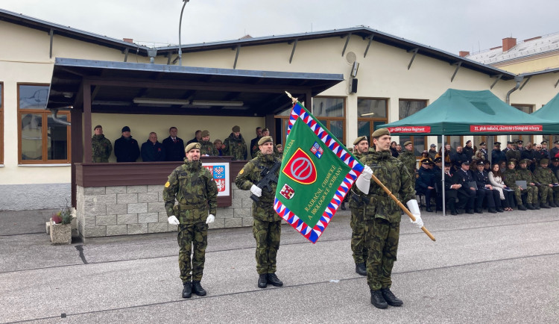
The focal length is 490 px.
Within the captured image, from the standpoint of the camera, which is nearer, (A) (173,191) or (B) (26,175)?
(A) (173,191)

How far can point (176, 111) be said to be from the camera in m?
14.7

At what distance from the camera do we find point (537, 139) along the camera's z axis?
23594 mm

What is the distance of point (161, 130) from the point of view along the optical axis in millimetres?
14906

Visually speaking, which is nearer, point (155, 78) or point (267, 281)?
point (267, 281)

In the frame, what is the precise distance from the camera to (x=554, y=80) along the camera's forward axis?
23.2 m

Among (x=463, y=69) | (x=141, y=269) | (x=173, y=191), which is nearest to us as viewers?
(x=173, y=191)

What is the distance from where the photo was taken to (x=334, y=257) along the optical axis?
8109 mm

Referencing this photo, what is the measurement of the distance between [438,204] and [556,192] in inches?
172

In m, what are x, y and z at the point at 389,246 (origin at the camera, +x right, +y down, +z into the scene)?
(1.22, 0.94, 5.49)

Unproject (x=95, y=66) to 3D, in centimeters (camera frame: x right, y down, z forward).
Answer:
(-358, -184, 957)

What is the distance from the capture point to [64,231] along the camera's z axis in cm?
960

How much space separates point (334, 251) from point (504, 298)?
3.33m

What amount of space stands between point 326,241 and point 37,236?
242 inches

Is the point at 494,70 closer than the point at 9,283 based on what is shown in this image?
No

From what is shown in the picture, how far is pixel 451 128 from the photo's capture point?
536 inches

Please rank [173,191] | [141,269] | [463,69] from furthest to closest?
[463,69] > [141,269] > [173,191]

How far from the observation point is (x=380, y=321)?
16.3ft

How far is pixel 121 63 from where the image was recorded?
387 inches

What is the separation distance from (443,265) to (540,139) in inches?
756

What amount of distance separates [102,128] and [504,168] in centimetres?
1203

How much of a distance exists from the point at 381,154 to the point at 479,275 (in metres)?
2.48

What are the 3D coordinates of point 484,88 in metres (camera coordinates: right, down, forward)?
(8.86, -3.17, 21.30)
